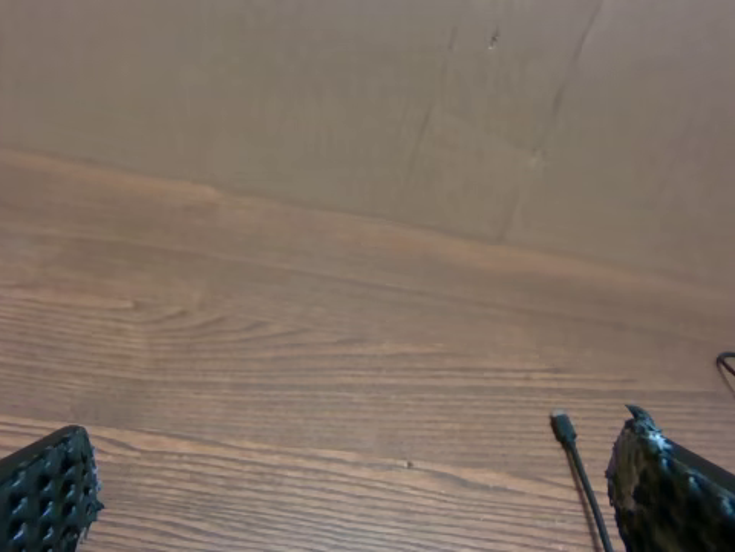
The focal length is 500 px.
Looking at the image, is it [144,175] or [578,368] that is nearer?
[578,368]

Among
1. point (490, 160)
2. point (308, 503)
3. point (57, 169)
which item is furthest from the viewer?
point (490, 160)

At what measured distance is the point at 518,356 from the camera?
447mm

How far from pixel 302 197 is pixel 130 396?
363 mm

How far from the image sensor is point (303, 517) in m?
0.262

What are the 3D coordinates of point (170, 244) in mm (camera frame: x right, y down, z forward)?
(-184, -29, 455)

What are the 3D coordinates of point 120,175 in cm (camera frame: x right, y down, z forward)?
(-28.2, -11.4, 54.9)

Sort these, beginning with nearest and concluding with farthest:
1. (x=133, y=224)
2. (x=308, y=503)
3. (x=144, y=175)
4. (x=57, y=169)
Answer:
(x=308, y=503) → (x=133, y=224) → (x=57, y=169) → (x=144, y=175)

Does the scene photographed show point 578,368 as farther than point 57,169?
No

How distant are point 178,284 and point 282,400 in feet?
0.485

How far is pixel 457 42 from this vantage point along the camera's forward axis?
0.545 meters

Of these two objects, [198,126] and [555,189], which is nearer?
[198,126]

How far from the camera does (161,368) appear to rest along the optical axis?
323mm

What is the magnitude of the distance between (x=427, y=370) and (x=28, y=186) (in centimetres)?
43.0

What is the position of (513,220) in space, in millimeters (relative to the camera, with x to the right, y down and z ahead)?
(187, -72, 652)

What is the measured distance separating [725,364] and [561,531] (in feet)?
1.150

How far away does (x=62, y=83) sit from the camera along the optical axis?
0.523 metres

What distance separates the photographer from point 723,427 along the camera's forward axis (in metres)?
0.434

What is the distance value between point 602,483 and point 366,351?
18.6 cm

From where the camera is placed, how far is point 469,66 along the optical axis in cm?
55.8

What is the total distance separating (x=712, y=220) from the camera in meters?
0.675

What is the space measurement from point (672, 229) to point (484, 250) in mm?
265

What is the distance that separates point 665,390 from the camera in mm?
460
